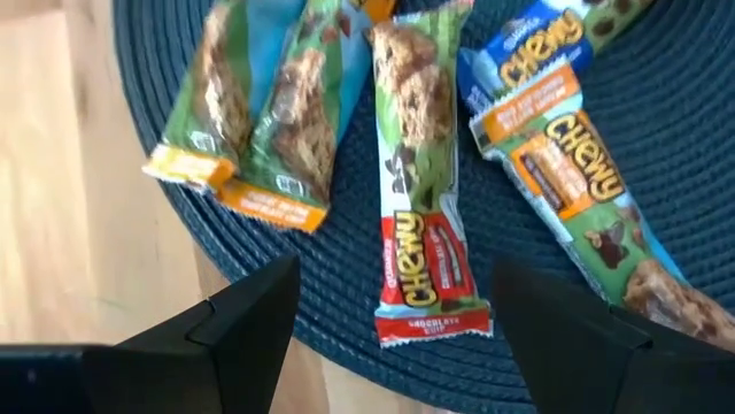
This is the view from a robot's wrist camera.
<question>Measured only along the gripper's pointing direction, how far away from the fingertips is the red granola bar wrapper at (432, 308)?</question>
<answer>Along the gripper's pointing direction, the red granola bar wrapper at (432, 308) lies ahead of the fingertips by 1.0 cm.</answer>
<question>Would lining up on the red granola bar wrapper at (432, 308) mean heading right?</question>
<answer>Yes.</answer>
